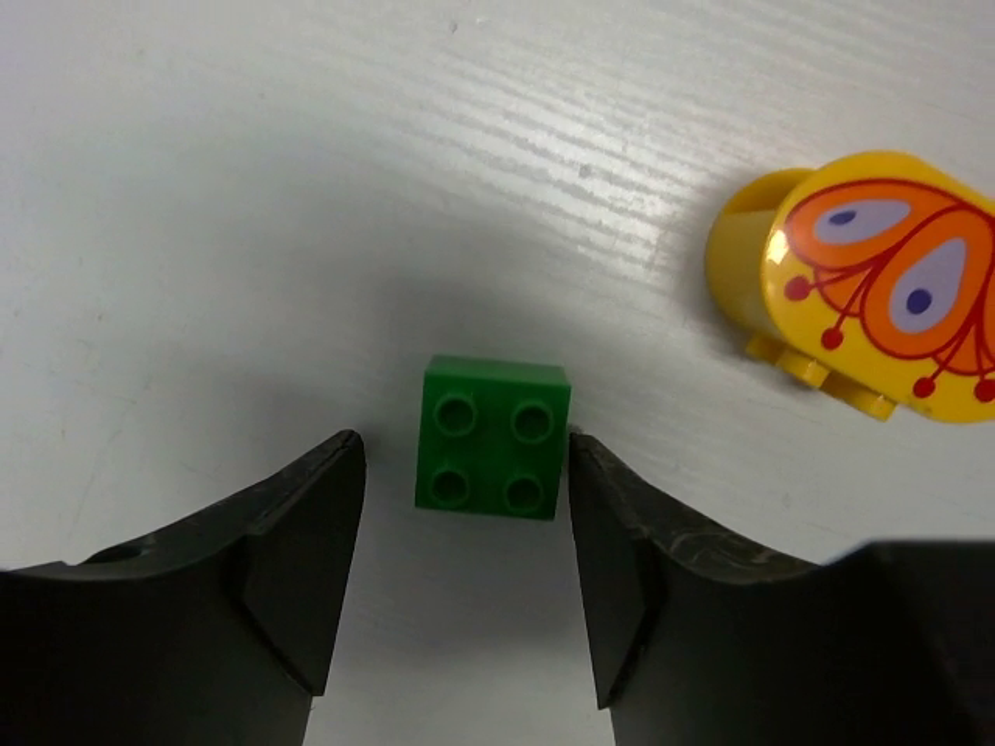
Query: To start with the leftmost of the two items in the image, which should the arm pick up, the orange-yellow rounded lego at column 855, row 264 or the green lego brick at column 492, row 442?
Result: The green lego brick
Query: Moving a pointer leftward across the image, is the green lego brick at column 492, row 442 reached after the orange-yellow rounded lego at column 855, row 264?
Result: Yes
